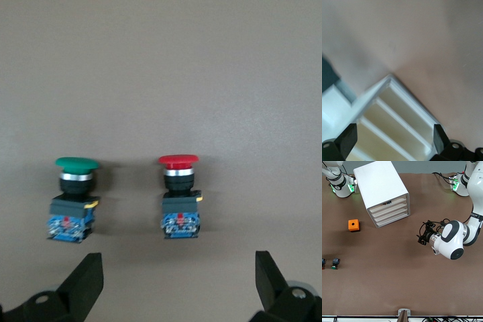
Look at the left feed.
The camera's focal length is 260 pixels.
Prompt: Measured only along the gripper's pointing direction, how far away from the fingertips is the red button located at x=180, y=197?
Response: 89 mm.

